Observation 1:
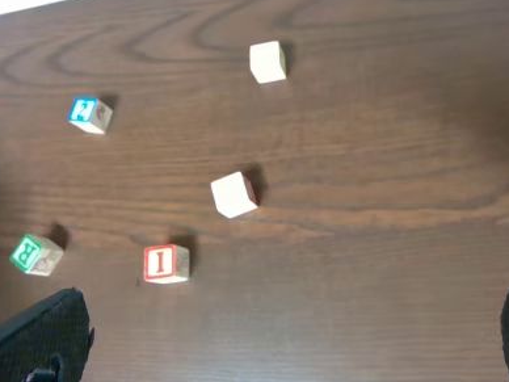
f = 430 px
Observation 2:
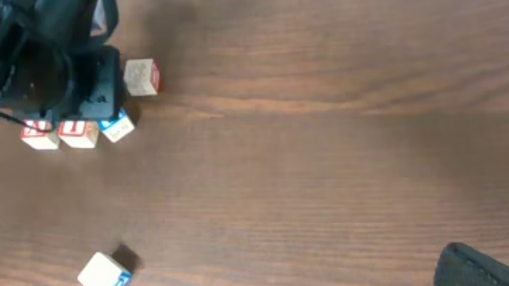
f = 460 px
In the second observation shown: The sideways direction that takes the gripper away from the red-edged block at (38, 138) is right.
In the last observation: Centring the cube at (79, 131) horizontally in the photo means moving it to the right.
